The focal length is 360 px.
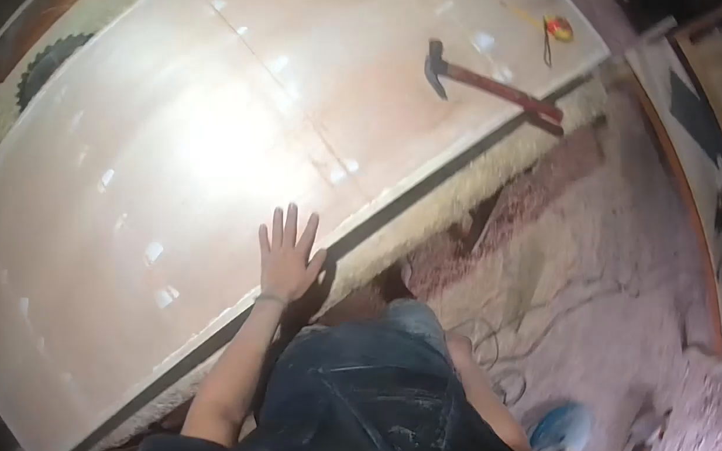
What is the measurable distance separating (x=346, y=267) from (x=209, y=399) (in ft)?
1.44

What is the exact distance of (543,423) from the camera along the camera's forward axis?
1.42 metres

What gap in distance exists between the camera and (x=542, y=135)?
81.1 centimetres

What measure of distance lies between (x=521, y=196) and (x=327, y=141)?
1.17 metres

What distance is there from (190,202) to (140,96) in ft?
0.93

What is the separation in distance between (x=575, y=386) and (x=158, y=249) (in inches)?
74.89

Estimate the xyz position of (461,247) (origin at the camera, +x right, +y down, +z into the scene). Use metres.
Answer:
(0.419, 0.084, 1.465)

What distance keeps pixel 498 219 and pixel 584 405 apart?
112.5 cm

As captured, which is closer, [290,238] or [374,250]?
[290,238]

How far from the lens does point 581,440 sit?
4.567 ft

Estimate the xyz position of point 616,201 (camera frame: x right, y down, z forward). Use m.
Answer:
(1.370, -0.178, 1.579)

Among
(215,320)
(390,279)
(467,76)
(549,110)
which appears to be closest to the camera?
(215,320)

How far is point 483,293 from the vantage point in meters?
1.47

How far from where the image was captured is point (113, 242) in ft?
2.02

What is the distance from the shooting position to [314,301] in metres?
0.75

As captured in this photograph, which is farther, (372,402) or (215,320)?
(215,320)

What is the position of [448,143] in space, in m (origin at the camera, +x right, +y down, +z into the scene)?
(0.176, -0.168, 0.701)

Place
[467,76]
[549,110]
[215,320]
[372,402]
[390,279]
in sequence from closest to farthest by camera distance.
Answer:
[372,402] → [215,320] → [467,76] → [549,110] → [390,279]

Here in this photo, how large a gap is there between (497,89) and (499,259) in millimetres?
936

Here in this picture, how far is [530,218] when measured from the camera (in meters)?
1.52

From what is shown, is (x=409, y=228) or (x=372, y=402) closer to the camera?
(x=372, y=402)

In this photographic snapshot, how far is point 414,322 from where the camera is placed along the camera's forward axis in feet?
2.15

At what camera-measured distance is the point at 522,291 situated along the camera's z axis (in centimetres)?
149.5
